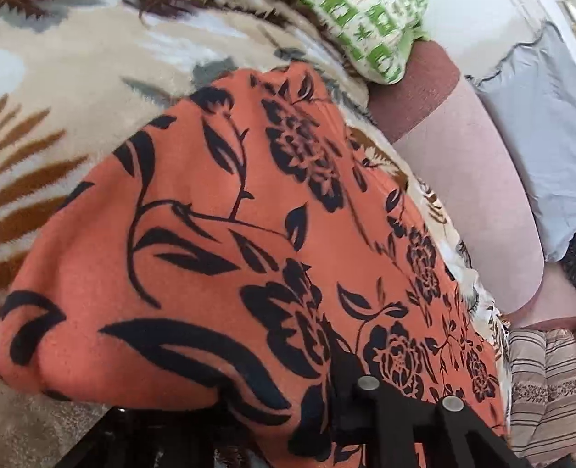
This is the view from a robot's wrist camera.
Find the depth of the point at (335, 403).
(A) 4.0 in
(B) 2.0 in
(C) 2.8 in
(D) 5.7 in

C

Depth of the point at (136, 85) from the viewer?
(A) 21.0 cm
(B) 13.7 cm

B

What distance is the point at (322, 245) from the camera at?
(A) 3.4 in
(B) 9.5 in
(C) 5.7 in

C

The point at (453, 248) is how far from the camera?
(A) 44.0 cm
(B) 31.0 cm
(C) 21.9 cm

A

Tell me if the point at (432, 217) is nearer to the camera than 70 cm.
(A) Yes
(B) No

A

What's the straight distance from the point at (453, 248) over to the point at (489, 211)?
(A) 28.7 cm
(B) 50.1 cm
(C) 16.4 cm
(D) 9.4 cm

C

